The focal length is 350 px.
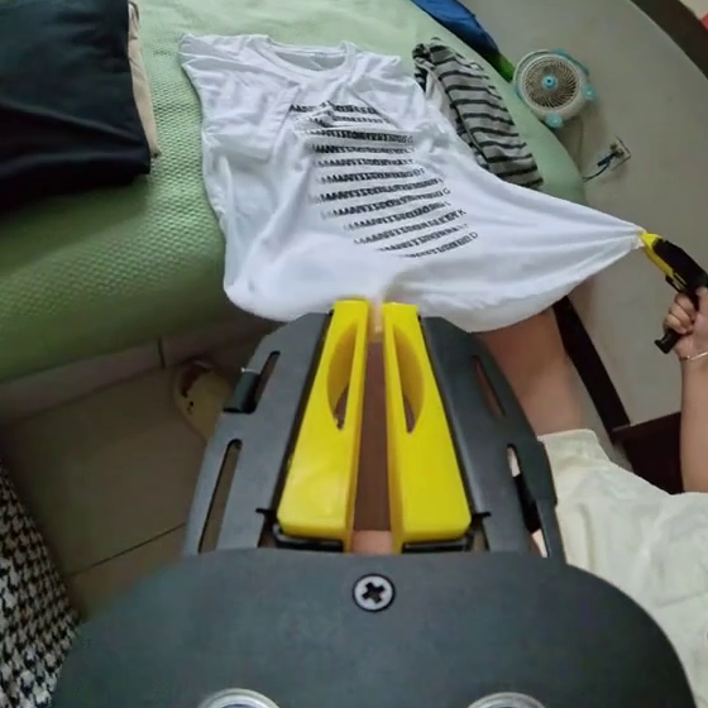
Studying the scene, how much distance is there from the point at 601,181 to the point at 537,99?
35.9cm

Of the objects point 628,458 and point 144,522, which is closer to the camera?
point 144,522

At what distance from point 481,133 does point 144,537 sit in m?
0.939

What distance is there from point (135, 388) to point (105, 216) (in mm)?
424

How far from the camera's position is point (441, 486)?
0.233 feet

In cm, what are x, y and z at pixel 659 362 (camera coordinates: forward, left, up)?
(100.9, -112.2, -5.5)

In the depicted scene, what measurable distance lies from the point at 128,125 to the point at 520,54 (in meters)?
1.373

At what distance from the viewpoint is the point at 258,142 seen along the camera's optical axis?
35.4 centimetres

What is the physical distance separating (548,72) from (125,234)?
1.272 meters

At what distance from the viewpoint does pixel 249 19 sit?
0.441 m

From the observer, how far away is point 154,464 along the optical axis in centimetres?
58.0

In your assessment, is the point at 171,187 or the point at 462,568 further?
the point at 171,187

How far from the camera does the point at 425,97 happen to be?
1.791 ft

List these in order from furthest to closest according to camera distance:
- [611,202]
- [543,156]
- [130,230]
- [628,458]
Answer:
[628,458] > [611,202] > [543,156] > [130,230]

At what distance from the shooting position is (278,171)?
1.187 ft

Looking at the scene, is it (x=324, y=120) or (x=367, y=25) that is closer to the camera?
(x=324, y=120)

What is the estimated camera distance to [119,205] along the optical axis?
28.3 centimetres

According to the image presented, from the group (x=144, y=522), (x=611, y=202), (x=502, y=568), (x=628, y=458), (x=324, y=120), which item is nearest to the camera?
(x=502, y=568)

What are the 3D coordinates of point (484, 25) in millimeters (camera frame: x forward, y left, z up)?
(943, -492, 1272)

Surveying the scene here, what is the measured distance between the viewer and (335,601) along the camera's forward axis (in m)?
0.049

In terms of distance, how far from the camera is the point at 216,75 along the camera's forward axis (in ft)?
1.186

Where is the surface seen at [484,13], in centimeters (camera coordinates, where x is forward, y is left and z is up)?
(90.7, -48.7, 131.4)

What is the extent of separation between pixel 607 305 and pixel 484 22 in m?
1.218
